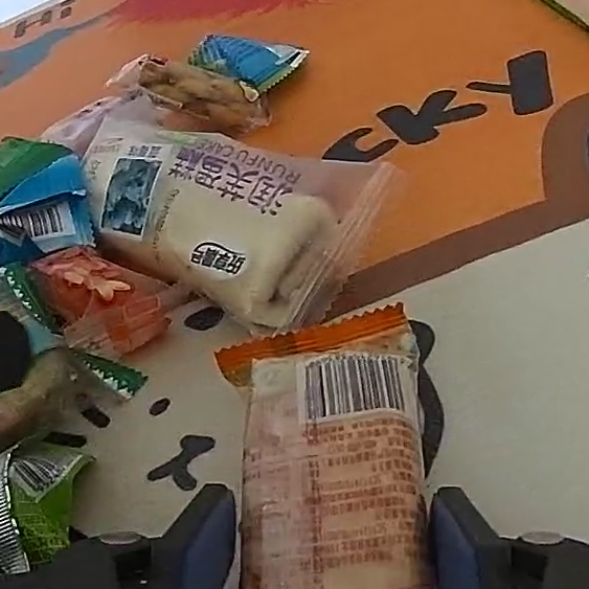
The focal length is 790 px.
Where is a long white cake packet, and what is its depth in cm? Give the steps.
Position in the image: (223, 226)
Edges: (217, 304), (244, 145)
Size in the image = √((244 - 217)² + (304 - 145)²) = 161 px
Real size ≈ 4.6 cm
Depth = focal length × real size / size in the image = 790 × 4.6 / 161 = 22.6 cm
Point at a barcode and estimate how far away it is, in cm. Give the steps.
Position in the image: (355, 387)
Edges: (302, 388), (404, 383)
Size in the image = √((404 - 302)² + (388 - 383)²) = 102 px
Real size ≈ 1.8 cm
Depth = focal length × real size / size in the image = 790 × 1.8 / 102 = 13.9 cm
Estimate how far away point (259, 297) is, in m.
0.211
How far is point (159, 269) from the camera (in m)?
0.237
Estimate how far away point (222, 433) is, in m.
0.205
